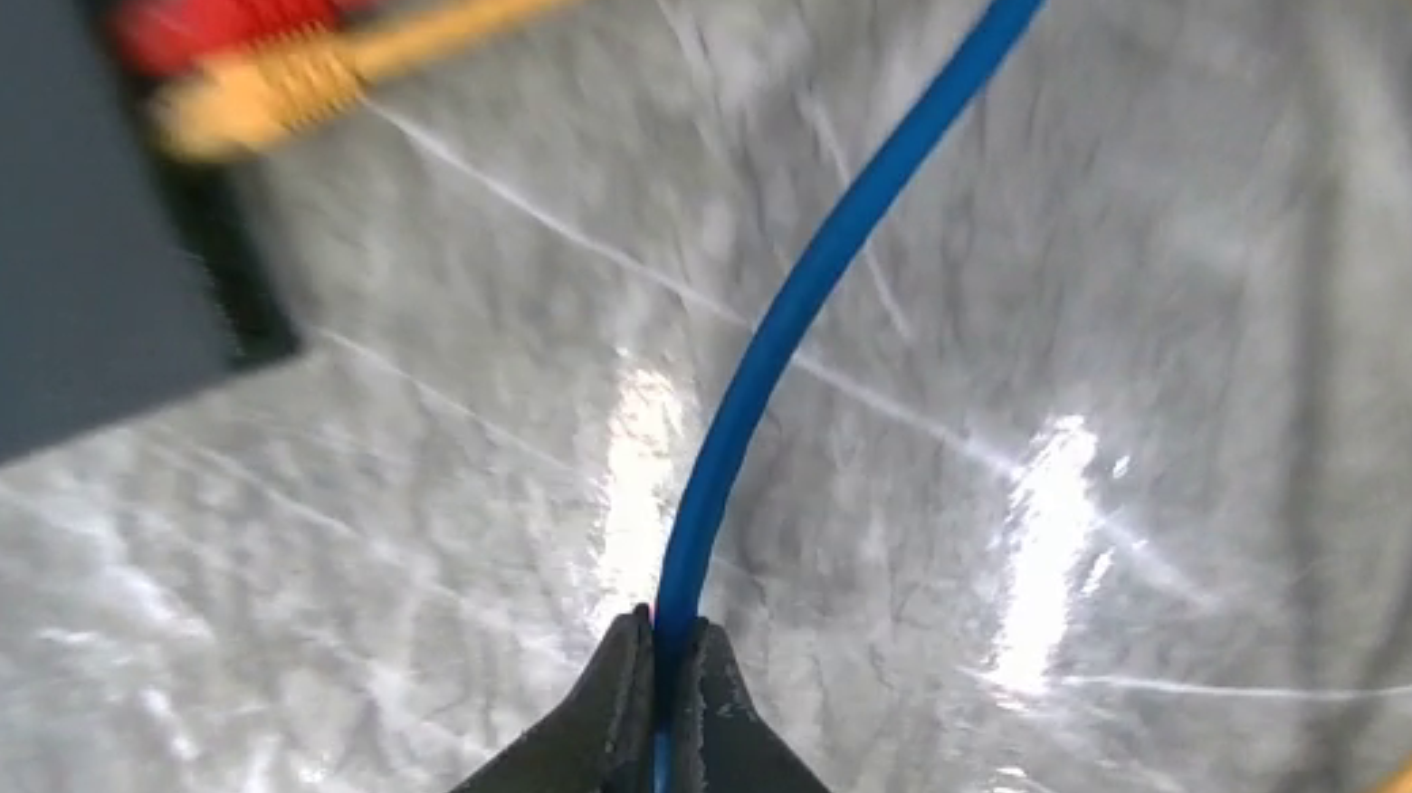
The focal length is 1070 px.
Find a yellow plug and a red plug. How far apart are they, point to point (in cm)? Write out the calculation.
Yellow plug: at (264, 96), depth ≈ 17.3 cm
Red plug: at (191, 20), depth ≈ 17.0 cm
Offset in the image plane ≈ 1.5 cm
Depth offset = 17.3 - 17.0 = 0.3 cm
Distance = √(offset in the image plane² + depth offset²) = √(1.5² + 0.3²) = 1.5 cm
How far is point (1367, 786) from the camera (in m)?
0.21
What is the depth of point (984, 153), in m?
0.18
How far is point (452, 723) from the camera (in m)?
0.22
